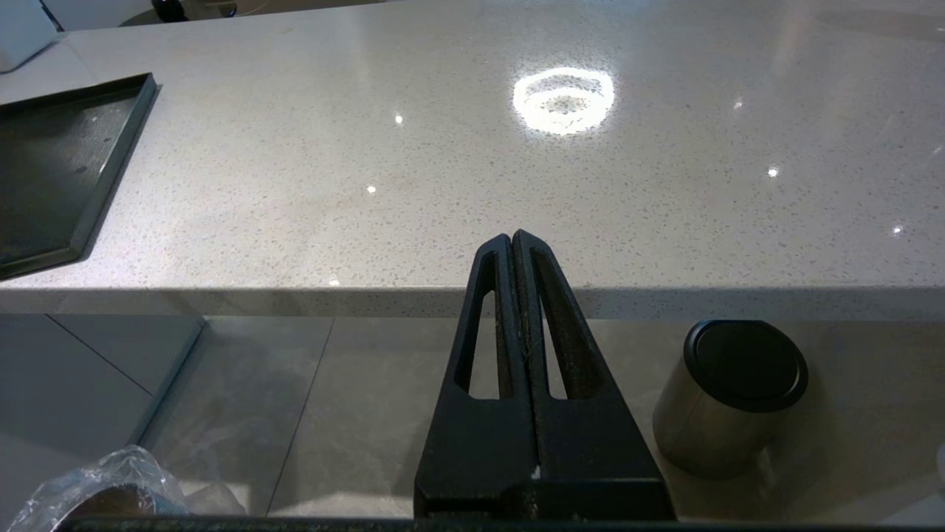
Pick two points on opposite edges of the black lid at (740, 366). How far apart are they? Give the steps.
Actual size ≈ 20.0 cm
Opposite edges: (686, 366), (805, 366)
Size in the image = 805 − 686 = 119 px
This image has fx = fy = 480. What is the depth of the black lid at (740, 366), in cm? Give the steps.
Depth = focal length × actual size ÷ size in the image = 480 × 20.0 ÷ 119 = 80.7 cm
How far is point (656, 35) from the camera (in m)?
0.57
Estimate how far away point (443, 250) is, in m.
0.36
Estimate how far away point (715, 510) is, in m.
0.94
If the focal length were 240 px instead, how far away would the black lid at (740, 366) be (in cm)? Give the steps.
Depth = focal length × actual size ÷ size in the image = 240 × 20.0 ÷ 119 = 40.3 cm
